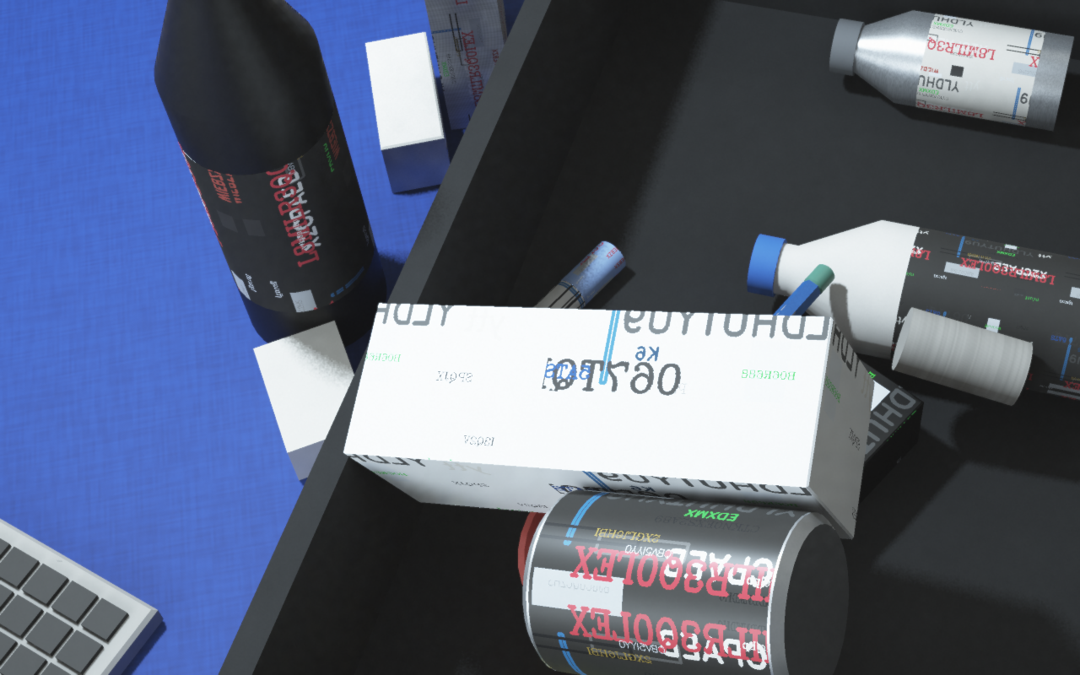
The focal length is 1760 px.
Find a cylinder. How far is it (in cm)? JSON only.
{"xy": [962, 356], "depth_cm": 80.4}
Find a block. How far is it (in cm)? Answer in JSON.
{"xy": [407, 112], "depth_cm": 96.7}
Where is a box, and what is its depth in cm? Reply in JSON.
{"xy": [612, 407], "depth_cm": 70.0}
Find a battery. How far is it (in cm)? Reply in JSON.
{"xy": [585, 278], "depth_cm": 91.5}
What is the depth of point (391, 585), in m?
0.84
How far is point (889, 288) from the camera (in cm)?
84.0
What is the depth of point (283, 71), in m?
0.78
